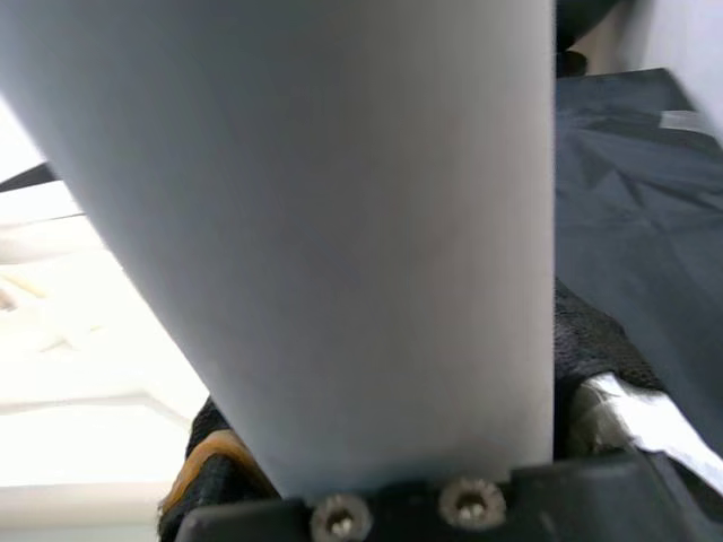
quick check: the point at (x=123, y=19) or the point at (x=290, y=515) closer to cam? Return JSON.
Answer: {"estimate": "point at (x=123, y=19)"}
I want to know how far the point at (x=705, y=455) is from the camera. (in centimeters) A rough figure will do. Return JSON.
Answer: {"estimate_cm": 6}
Which is closer to the camera if you compare the point at (x=575, y=394) and the point at (x=104, y=70)? Return JSON.
Answer: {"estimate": "point at (x=104, y=70)"}
Of the point at (x=438, y=473) and the point at (x=417, y=134), is the latter farther from the camera? Return JSON.
Answer: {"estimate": false}
